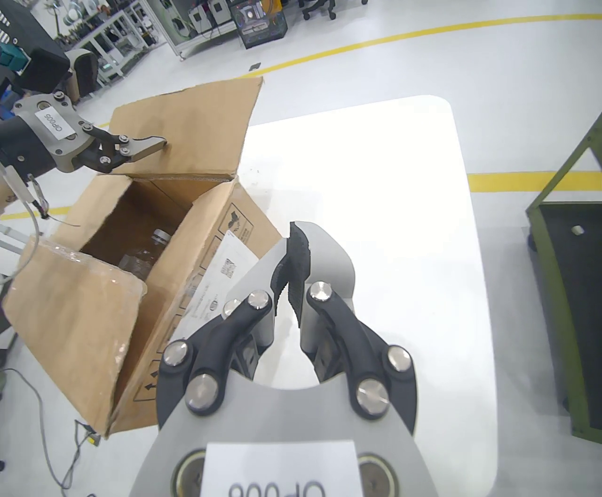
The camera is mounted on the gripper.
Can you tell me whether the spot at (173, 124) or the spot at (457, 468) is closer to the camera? The spot at (457, 468).
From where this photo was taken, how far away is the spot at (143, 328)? 7.6 inches.
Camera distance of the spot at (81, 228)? 11.8 inches.
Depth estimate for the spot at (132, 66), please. 144.9 inches.
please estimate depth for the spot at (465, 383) 8.5 inches.
